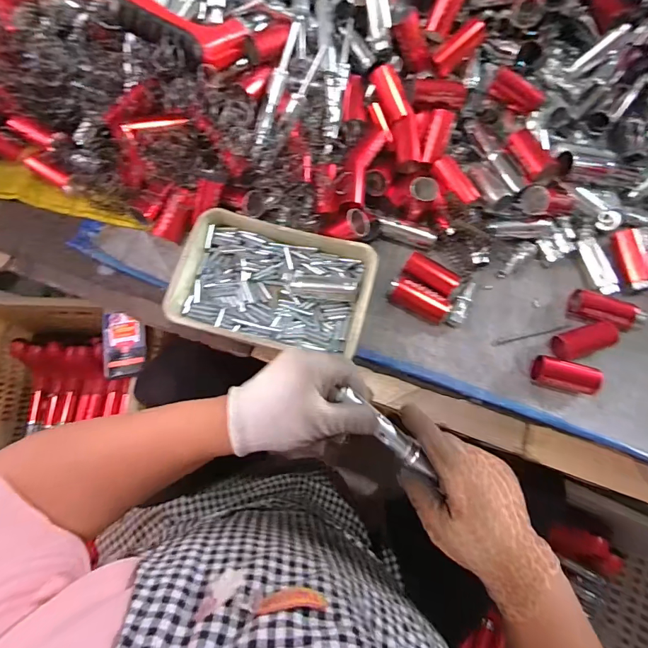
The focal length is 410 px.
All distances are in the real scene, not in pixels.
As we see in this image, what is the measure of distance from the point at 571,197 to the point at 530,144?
82mm

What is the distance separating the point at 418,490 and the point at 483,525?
0.05 m

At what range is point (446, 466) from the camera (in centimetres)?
32.1

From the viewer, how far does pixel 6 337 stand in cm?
85.0

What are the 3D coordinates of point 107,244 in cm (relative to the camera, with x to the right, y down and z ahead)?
(-25.8, -9.5, 48.6)

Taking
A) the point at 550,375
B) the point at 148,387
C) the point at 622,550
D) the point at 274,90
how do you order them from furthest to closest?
the point at 622,550, the point at 148,387, the point at 274,90, the point at 550,375

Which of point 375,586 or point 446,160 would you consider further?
point 446,160

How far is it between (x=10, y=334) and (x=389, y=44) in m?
0.90

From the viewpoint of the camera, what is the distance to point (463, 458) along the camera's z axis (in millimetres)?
330

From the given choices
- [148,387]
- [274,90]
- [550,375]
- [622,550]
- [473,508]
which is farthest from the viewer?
[622,550]

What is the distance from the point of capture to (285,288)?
0.46m

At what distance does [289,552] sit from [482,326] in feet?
1.00

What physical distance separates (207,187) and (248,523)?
34.3cm

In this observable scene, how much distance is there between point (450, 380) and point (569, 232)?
234 millimetres

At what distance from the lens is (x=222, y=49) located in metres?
0.45

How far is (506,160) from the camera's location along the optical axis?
1.540 feet

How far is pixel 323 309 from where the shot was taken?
1.496ft

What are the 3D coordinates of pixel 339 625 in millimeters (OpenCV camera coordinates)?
(9, 168, 228)

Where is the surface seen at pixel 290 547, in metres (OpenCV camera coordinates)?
(-0.025, 0.168, 0.306)

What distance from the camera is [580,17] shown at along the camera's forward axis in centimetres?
54.0

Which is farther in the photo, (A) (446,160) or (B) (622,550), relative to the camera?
(B) (622,550)

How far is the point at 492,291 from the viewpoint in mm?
474

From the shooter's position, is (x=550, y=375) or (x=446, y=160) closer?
(x=550, y=375)
